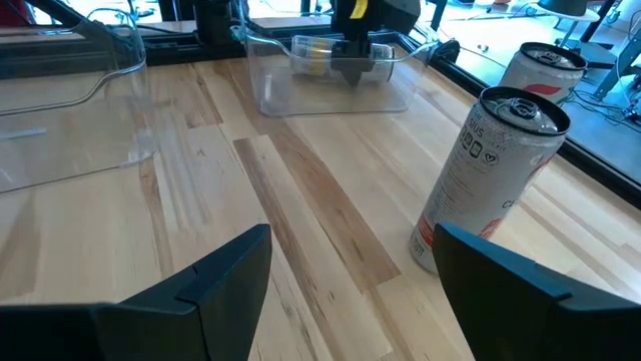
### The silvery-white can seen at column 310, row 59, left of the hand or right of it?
Left

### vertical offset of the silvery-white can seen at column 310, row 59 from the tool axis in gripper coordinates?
Up: 5.5 cm

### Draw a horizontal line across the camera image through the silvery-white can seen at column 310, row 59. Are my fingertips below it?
Yes

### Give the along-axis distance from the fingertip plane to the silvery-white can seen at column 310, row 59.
34.0 cm

